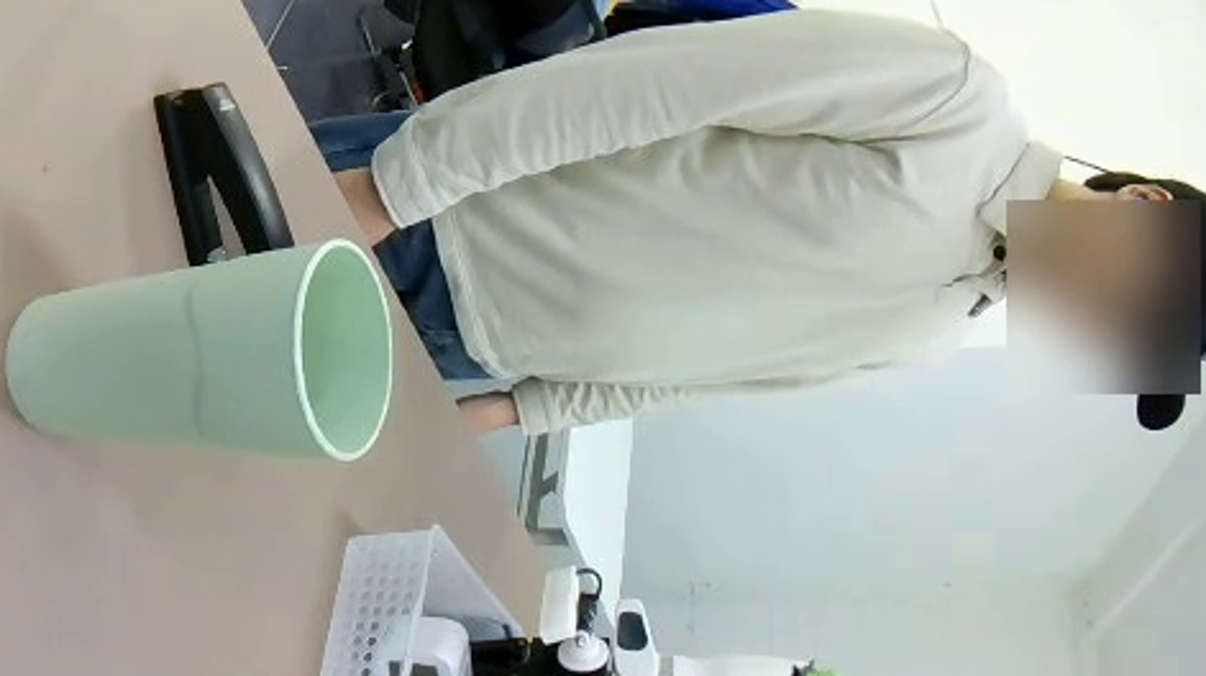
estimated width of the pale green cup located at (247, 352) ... 7.1 cm
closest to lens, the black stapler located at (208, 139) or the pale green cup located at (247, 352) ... the pale green cup
